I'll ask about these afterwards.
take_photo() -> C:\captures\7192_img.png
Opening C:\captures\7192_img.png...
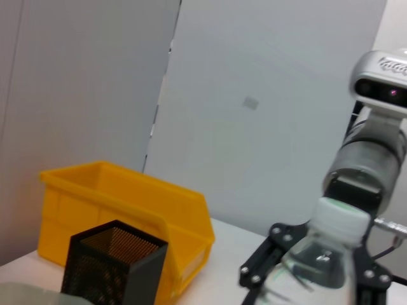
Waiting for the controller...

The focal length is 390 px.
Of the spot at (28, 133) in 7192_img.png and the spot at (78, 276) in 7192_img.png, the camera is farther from the spot at (28, 133) in 7192_img.png.
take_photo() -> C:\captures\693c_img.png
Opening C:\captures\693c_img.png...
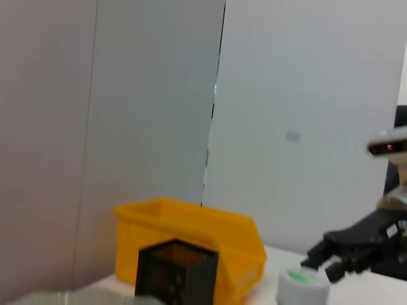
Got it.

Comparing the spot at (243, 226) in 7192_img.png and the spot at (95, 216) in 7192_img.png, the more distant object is the spot at (243, 226) in 7192_img.png.
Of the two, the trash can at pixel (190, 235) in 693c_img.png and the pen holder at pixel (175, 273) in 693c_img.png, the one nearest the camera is the pen holder.
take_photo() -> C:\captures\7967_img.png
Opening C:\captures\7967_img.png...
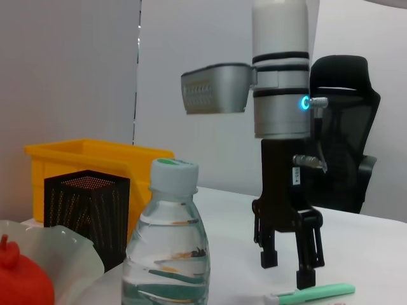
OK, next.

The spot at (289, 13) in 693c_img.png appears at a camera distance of 0.877 metres.
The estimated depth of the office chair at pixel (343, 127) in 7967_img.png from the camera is 2.199 metres.
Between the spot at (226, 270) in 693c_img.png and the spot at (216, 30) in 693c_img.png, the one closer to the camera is the spot at (226, 270) in 693c_img.png.
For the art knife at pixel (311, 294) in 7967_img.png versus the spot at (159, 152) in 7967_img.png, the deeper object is the spot at (159, 152) in 7967_img.png.
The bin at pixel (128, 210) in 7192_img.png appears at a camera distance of 0.459 metres.
